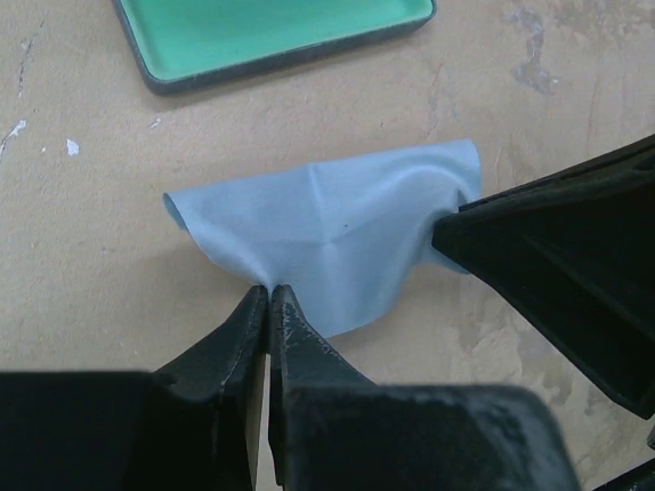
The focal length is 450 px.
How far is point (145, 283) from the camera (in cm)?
19.1
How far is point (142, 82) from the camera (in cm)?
20.2
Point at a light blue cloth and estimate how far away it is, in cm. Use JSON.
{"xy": [339, 228], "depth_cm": 15.9}
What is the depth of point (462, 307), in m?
0.24
